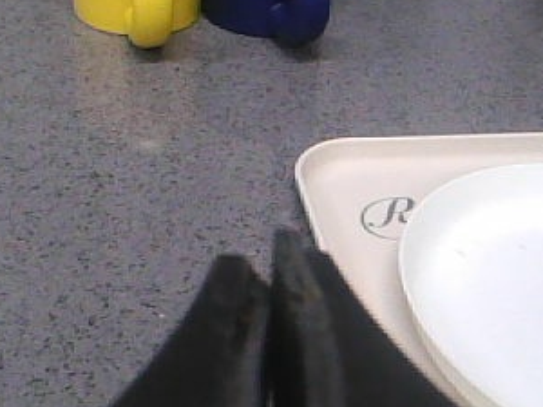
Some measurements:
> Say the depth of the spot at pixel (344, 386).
8 centimetres, roughly.
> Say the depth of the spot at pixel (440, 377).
35 centimetres, roughly.
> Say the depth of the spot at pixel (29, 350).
35 centimetres, roughly.
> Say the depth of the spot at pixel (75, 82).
52 centimetres, roughly.
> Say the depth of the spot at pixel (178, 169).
45 centimetres, roughly.
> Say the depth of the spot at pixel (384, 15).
64 centimetres, roughly.
